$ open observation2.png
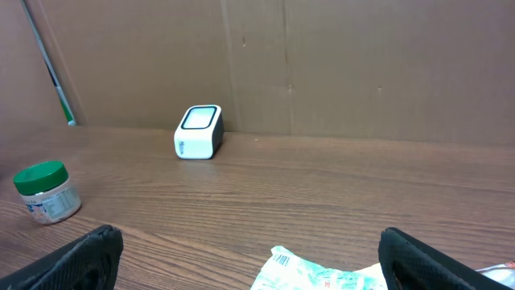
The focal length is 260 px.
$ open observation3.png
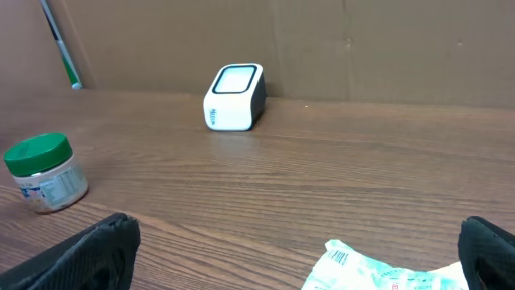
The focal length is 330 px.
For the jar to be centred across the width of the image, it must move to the right.
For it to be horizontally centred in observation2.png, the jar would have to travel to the right.
